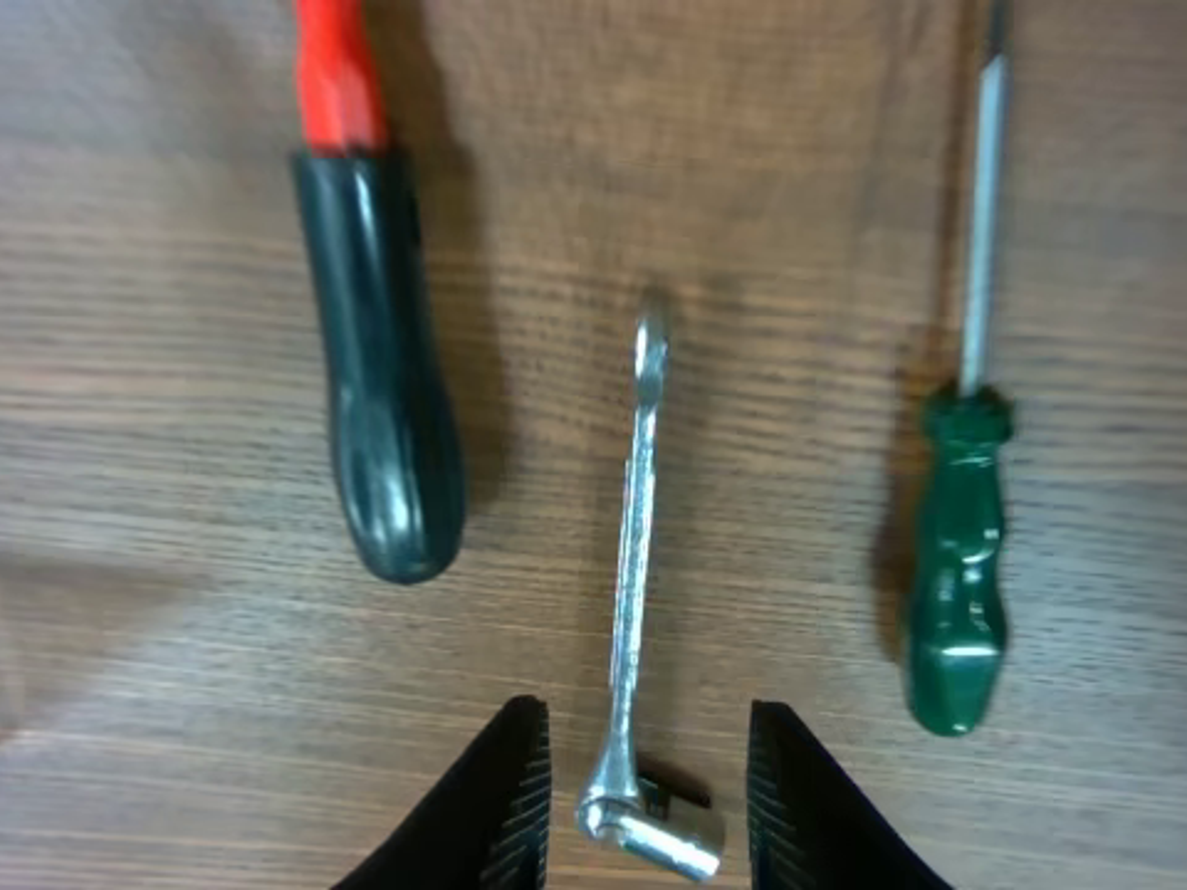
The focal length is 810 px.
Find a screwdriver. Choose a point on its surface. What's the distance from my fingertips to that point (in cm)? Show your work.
Where the fingertips would meet: pixel (648, 736), depth: about 9.5 cm
Screwdriver: pixel (391, 419), depth: about 13.0 cm
Forward = object depth - fingertip depth = 13.0 - 9.5 = 3.5 cm
Right of the fingertips: about -4.2 cm
Down from the fingertips: about -3.9 cm
Distance = sqrt(forward^2 + right^2 + down^2) = sqrt(3.5^2 + (-4.2)^2 + (-3.9)^2) = 6.7 cm
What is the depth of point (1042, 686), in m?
0.176
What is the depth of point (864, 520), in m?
0.159
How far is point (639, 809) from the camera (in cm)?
17.9
